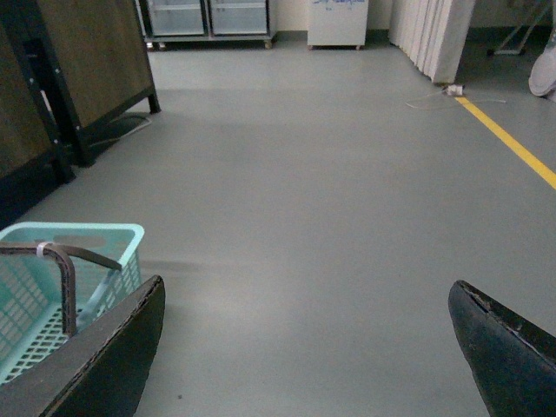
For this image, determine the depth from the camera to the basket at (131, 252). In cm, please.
Relative to the camera, the basket at (131, 252) sits at a depth of 64.5cm.
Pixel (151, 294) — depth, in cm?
The distance between the lens and pixel (151, 294) is 8.8cm.
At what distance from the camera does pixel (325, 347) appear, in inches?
The camera is separated from pixel (325, 347) by 26.8in.
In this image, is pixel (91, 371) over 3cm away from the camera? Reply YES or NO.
YES
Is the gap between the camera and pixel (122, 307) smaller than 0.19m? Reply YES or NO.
YES
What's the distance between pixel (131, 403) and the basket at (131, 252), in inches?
Straight-line distance, pixel (131, 403) to the basket at (131, 252): 24.1in.
